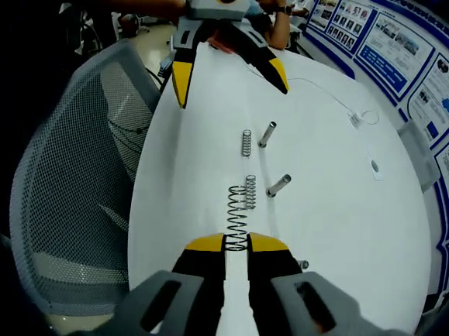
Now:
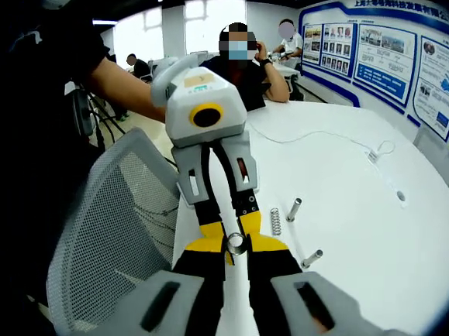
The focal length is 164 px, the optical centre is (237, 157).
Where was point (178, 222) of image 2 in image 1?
[149, 132]
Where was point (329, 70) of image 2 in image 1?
[333, 40]
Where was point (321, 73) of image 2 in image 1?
[324, 40]
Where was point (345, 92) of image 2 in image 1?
[343, 64]
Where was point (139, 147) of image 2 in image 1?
[125, 57]
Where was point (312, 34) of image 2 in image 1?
[327, 3]
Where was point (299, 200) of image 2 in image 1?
[274, 124]
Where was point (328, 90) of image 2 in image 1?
[326, 57]
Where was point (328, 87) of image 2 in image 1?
[327, 55]
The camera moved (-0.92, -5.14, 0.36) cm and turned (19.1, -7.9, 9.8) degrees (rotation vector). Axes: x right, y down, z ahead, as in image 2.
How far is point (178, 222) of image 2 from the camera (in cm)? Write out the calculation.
Same point in image 1: (149, 132)
Lens distortion: too large to triangulate
Estimated depth ~ 27.7 cm
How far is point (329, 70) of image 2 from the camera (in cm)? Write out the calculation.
Same point in image 1: (333, 40)
Lens distortion: too large to triangulate
Estimated depth ~ 269.3 cm
